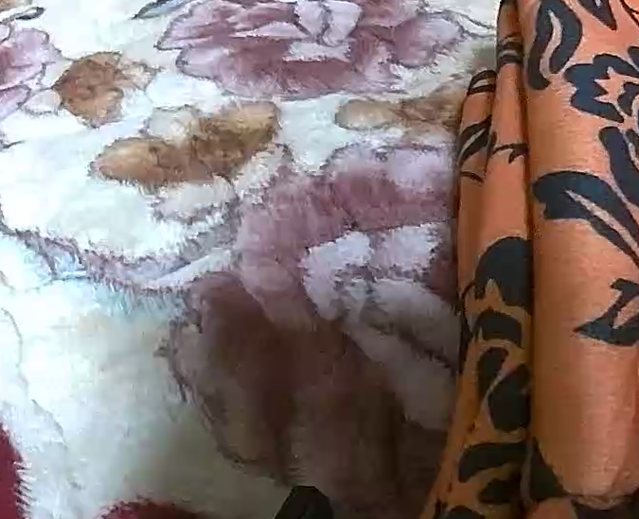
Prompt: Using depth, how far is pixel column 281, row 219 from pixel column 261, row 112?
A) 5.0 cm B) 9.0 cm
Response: A) 5.0 cm

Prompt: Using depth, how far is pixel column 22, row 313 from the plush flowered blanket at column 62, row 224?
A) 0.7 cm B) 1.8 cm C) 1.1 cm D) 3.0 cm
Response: D) 3.0 cm

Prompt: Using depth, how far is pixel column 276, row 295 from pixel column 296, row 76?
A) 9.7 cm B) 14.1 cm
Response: A) 9.7 cm

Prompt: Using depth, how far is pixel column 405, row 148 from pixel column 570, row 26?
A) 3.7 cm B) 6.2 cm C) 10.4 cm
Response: B) 6.2 cm

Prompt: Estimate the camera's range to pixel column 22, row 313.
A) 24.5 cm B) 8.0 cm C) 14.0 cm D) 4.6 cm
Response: C) 14.0 cm

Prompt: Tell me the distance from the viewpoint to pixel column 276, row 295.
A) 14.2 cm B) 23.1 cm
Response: A) 14.2 cm

